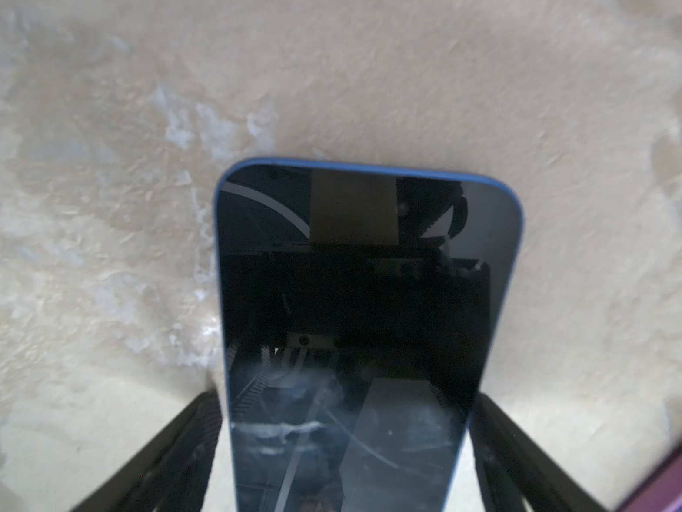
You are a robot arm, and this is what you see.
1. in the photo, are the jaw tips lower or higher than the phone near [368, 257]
lower
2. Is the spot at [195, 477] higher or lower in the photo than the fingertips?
lower
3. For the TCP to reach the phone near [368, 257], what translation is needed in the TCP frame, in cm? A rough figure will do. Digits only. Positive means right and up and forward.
+0, +5, +0
